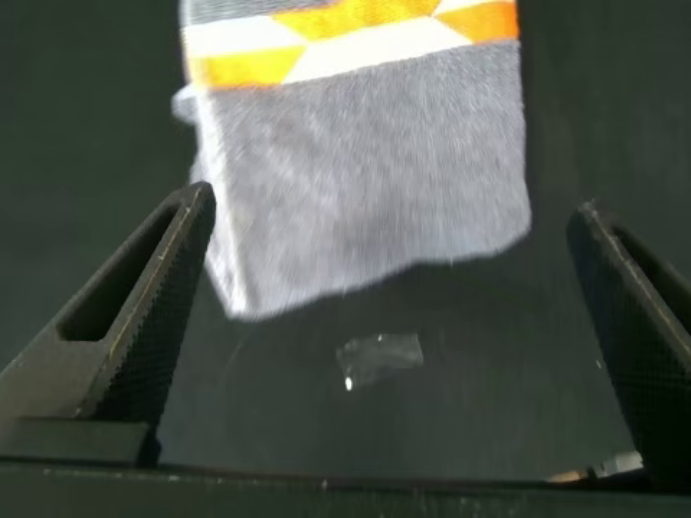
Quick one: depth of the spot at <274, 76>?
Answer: Close to 28.2 cm.
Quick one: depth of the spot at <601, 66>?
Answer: Close to 29.1 cm.
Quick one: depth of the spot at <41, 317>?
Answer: Close to 33.3 cm.
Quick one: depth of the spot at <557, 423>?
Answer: Close to 34.3 cm.
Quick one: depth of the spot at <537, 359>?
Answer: Close to 33.2 cm.
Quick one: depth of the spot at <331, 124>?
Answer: Close to 28.8 cm.
